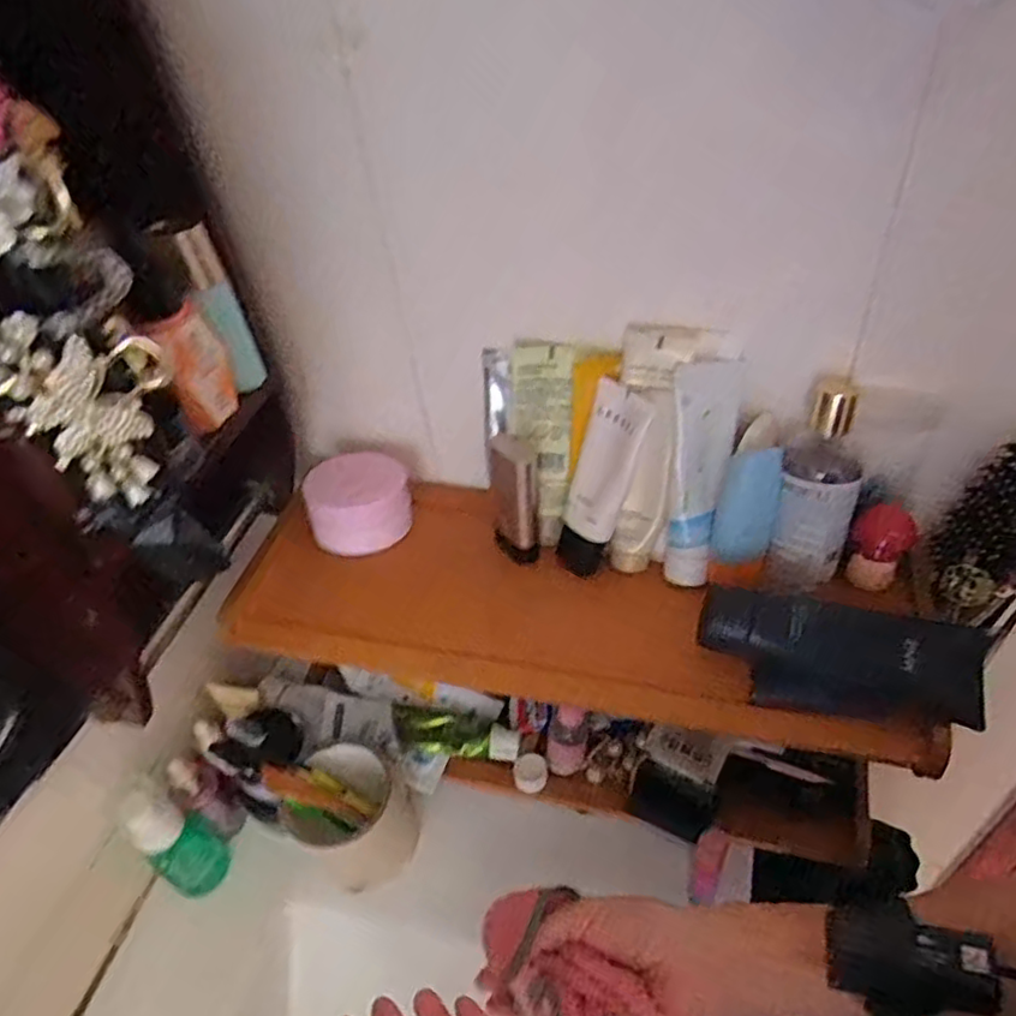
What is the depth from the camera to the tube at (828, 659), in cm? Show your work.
Edges: (696, 631), (983, 687)
Actual size parallel to the image plane ≈ 18.5 cm
Size in the image = √((983 - 696)² + (687 - 631)²) = 292 px
Focal length ≈ 740 px
Depth = focal length × actual size / size in the image = 740 × 18.5 / 292 = 46.9 cm
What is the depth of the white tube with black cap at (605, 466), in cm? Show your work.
Edges: (629, 387), (573, 573)
Actual size parallel to the image plane ≈ 13.6 cm
Size in the image = √((629 - 573)² + (573 - 387)²) = 194 px
Depth = focal length × actual size / size in the image = 740 × 13.6 / 194 = 51.9 cm
